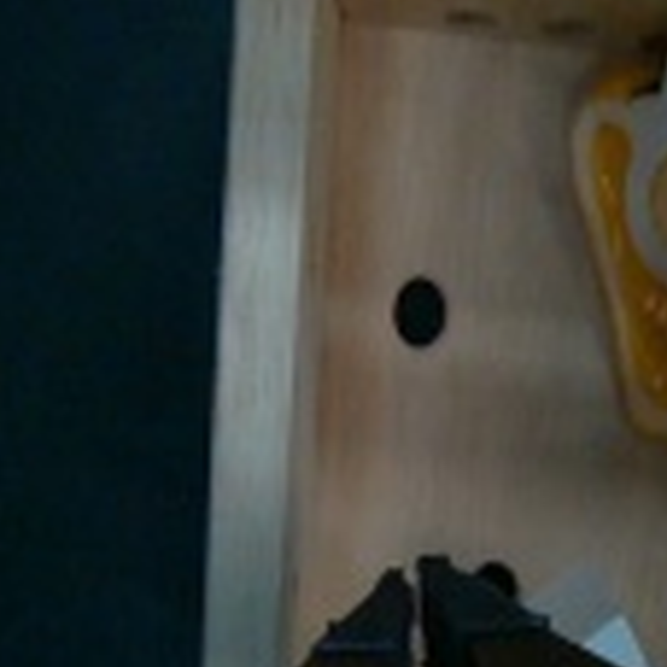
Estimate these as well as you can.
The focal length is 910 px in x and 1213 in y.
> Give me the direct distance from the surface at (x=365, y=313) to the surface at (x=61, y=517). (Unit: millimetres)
About 79 millimeters
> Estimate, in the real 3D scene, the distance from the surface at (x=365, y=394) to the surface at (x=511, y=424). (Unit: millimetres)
About 33 millimeters
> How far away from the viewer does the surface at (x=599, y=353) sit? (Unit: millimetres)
About 201 millimeters
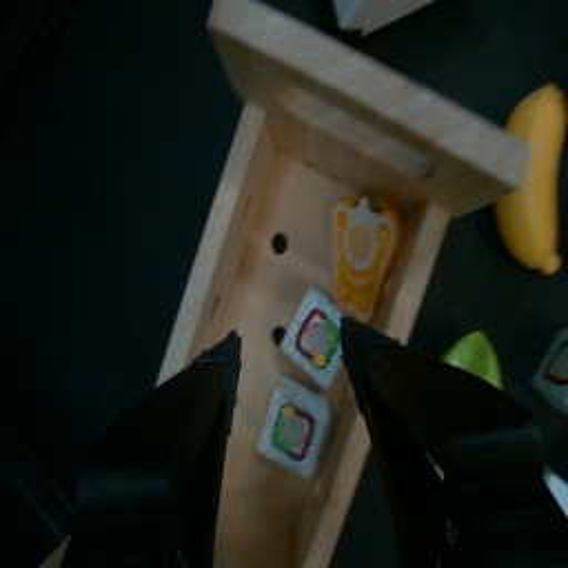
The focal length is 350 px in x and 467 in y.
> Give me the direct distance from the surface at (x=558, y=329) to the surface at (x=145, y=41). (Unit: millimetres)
About 346 millimeters
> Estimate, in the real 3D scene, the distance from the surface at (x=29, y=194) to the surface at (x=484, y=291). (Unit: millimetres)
About 355 millimeters
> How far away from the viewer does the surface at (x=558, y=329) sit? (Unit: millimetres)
About 242 millimeters
